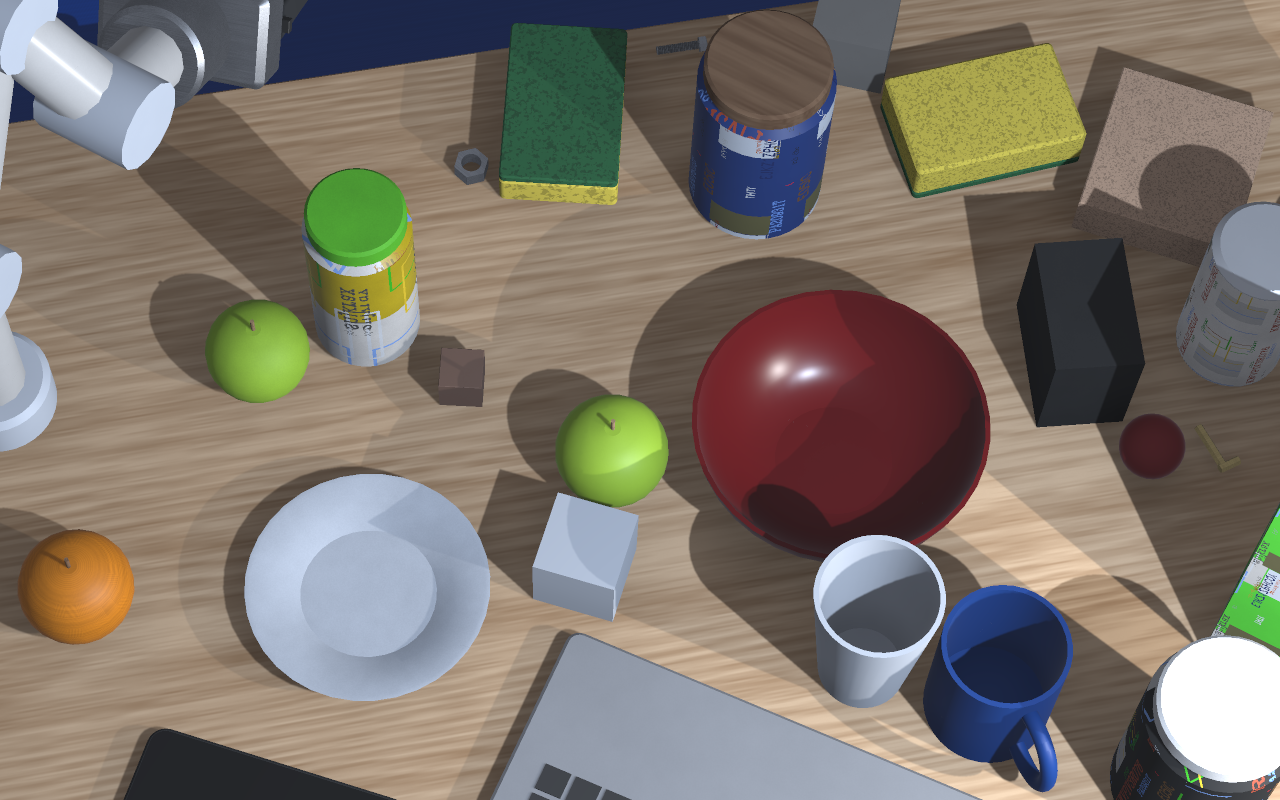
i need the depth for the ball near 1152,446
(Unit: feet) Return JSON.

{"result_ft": 5.9}

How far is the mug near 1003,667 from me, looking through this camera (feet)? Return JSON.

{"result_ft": 5.8}

